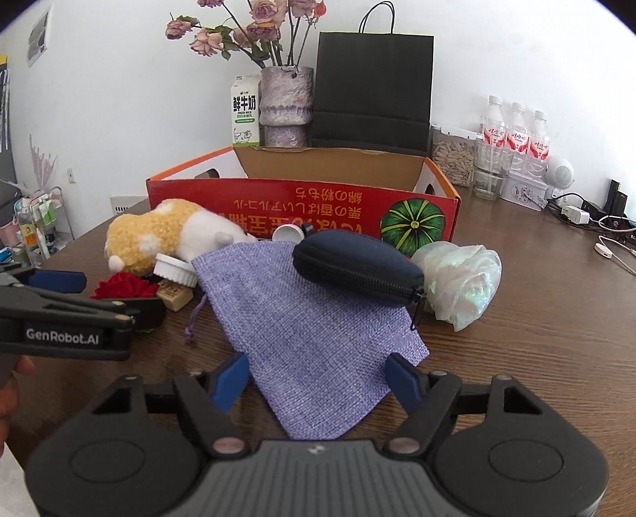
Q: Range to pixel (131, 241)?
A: Depth: 21cm.
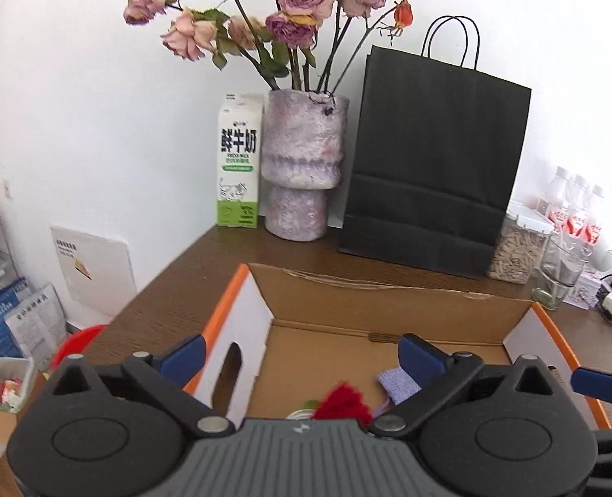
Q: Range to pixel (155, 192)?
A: Depth: 65cm.
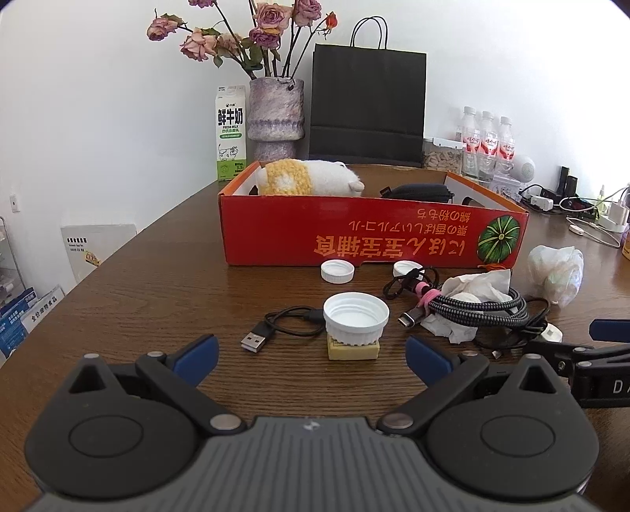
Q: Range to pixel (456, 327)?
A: Depth: 18cm.
